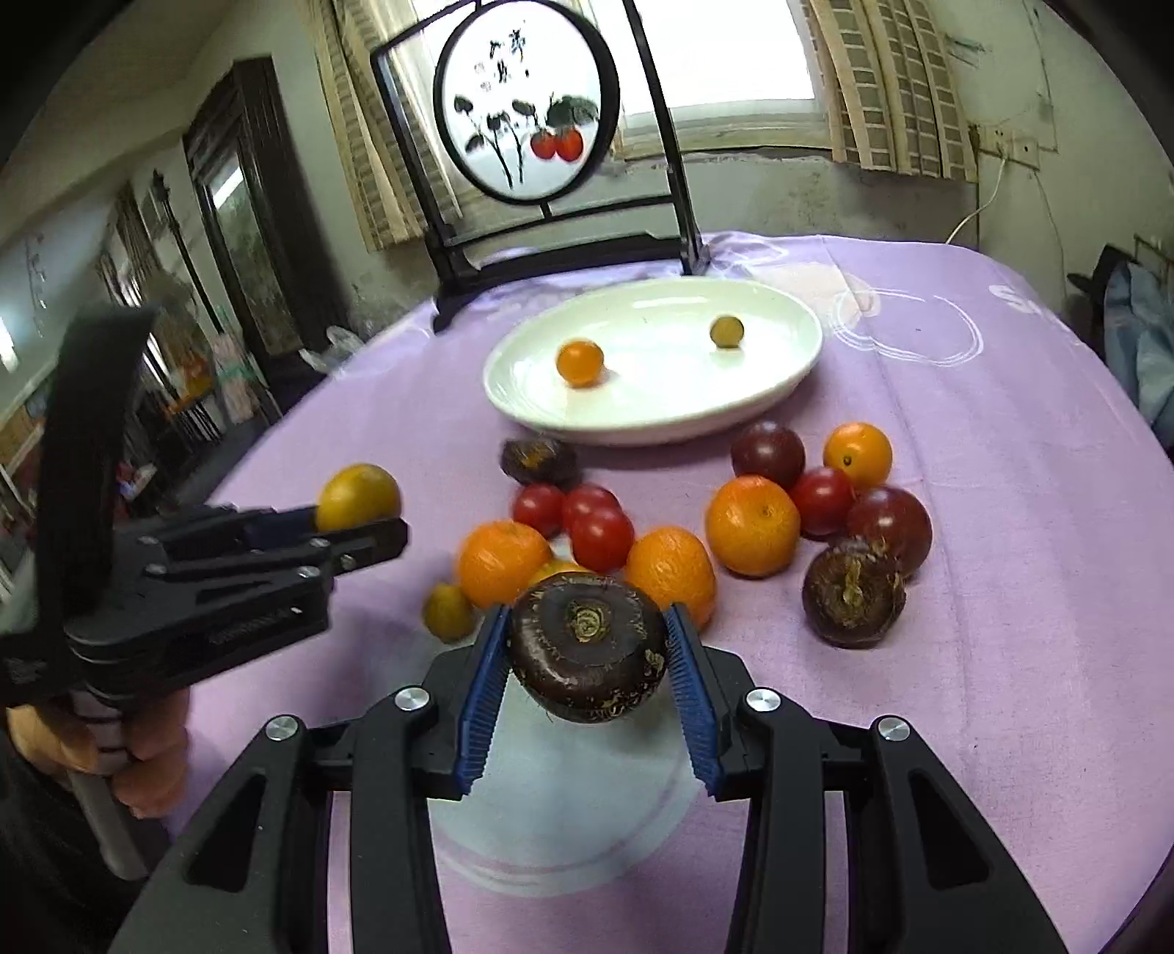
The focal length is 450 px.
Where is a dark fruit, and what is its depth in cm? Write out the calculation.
Location: (588, 637)
Edges: (509, 645), (665, 650)
Apparent size = sqrt((665 - 509)^2 + (650 - 645)^2) = 156 px
Real size: about 3.9 cm
Depth = focal length * real size / apparent size = 450 * 3.9 / 156 = 11.2 cm
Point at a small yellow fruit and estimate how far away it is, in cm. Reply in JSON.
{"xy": [450, 621], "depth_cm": 19.6}
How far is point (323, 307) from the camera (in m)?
1.338
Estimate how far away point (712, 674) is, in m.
0.086
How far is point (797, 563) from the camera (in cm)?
19.0
